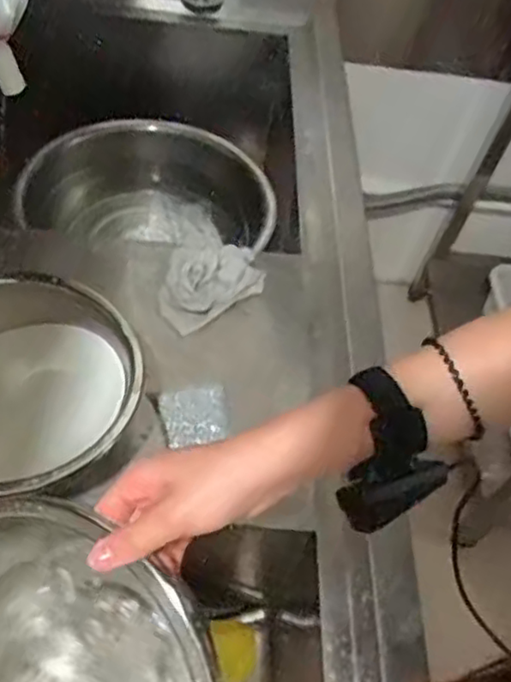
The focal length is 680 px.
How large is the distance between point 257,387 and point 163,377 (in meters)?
0.128

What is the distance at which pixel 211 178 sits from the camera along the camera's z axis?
52.29 inches

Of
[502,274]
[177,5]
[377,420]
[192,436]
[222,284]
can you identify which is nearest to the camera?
[377,420]

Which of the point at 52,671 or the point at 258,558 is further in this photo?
the point at 258,558

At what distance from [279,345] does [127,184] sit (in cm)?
67.9

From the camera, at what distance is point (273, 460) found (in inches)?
16.24

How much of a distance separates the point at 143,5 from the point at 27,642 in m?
1.291

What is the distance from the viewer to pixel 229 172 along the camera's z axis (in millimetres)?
1314

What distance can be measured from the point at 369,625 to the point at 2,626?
1.114ft

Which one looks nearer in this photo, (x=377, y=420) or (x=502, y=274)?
(x=377, y=420)

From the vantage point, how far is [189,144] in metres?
1.331

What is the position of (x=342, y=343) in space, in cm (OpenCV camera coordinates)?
(11.4, 0.4, 92.2)

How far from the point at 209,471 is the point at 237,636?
0.582 m

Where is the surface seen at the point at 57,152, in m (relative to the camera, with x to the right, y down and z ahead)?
(-0.414, -0.394, 1.388)

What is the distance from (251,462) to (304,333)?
51.5 cm

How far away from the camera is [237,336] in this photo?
0.880 m

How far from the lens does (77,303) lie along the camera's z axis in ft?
2.426

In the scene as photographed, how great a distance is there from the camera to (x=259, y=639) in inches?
35.82

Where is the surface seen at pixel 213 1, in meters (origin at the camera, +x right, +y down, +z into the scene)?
(-0.087, -0.692, 1.391)

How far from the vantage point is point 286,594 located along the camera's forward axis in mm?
943

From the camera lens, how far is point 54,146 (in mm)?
1390

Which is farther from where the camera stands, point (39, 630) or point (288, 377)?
point (288, 377)

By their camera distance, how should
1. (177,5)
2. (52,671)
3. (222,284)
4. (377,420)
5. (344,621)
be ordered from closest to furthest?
(377,420)
(52,671)
(344,621)
(222,284)
(177,5)
